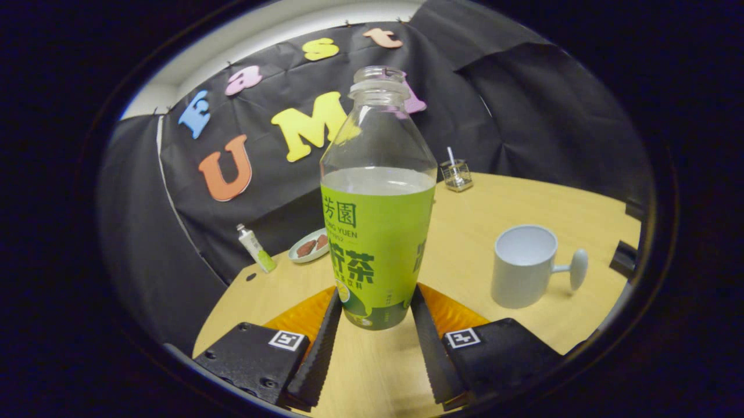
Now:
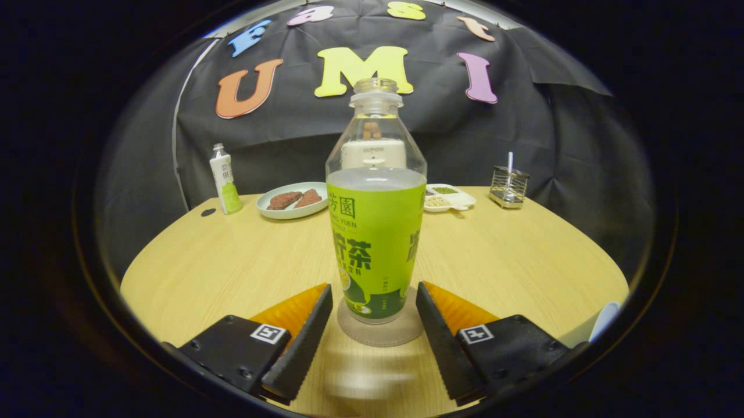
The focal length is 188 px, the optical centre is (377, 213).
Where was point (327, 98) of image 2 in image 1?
[300, 161]
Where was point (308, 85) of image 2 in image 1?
[279, 154]
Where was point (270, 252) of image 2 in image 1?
[319, 278]
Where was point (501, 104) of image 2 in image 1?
[431, 105]
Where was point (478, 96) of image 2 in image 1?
[410, 109]
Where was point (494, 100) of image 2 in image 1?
[423, 106]
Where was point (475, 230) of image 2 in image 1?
[441, 217]
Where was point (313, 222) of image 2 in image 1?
hidden
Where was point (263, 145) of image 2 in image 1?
[268, 214]
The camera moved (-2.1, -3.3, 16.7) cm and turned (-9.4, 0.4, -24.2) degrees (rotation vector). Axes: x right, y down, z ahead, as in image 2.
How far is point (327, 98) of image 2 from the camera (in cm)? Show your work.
In image 1: (300, 161)
Lens distortion: too large to triangulate
Depth by eye ≈ 48.4 cm
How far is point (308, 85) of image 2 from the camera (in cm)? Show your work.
In image 1: (279, 154)
Lens distortion: too large to triangulate
Depth by eye ≈ 45.1 cm
